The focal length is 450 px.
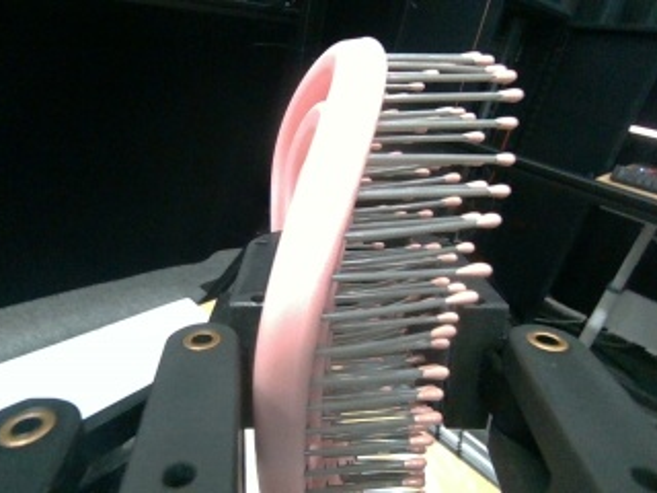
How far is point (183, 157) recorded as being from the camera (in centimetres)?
136.2

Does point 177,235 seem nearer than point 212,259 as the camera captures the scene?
Yes

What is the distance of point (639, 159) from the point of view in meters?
1.438

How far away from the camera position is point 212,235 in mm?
1596

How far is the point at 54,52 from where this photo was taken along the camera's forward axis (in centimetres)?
97.3

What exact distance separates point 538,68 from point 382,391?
74.83 inches

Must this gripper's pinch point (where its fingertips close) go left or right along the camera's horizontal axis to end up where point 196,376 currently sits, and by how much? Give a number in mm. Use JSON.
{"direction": "left", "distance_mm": 21}

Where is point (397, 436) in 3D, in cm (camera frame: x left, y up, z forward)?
(-1.2, -3.4, 8.1)

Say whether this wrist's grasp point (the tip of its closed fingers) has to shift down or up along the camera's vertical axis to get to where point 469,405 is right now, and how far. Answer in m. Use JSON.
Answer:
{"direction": "down", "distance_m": 0.024}

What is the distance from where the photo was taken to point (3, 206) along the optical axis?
3.480ft

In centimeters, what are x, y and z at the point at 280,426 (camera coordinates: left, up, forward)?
(0.7, -2.7, 6.7)

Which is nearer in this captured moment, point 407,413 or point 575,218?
point 407,413

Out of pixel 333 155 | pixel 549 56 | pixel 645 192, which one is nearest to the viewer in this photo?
pixel 333 155

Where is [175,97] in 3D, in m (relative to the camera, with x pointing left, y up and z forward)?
(0.435, 0.423, 1.243)

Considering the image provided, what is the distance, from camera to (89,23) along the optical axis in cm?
99.5

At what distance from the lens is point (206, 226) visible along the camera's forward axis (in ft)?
5.118

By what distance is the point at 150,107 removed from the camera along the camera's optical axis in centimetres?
120.7

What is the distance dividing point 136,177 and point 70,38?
1.342 ft

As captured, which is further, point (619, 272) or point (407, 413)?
point (619, 272)

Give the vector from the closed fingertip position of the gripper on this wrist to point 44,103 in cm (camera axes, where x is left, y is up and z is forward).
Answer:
(67.4, 34.4, 89.8)

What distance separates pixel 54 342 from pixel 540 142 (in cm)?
173.1

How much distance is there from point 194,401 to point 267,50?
1.463 meters

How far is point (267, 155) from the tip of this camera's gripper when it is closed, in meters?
1.521

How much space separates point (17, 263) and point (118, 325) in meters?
0.867

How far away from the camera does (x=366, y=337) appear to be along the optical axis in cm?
8.0

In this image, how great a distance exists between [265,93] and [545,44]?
1035 millimetres

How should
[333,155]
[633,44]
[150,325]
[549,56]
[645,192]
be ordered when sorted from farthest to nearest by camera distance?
[549,56] > [633,44] > [645,192] > [150,325] > [333,155]
